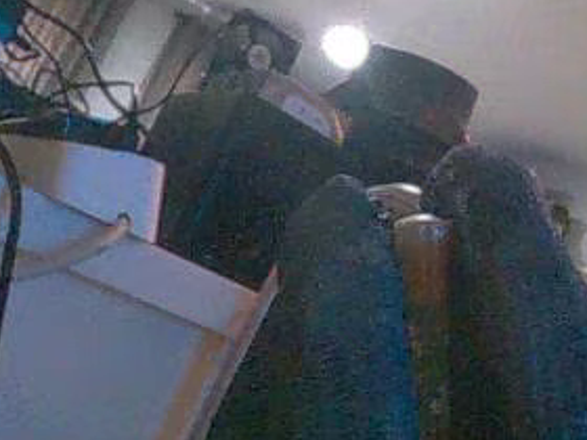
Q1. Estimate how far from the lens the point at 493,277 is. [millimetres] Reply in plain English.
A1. Maybe 73 mm.

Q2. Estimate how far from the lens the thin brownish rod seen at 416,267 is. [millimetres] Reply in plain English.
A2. Maybe 85 mm.

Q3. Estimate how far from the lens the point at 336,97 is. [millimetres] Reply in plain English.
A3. Maybe 804 mm.

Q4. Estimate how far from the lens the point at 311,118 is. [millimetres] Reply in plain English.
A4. Maybe 724 mm.

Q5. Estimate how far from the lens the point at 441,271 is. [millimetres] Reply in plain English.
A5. Maybe 85 mm.

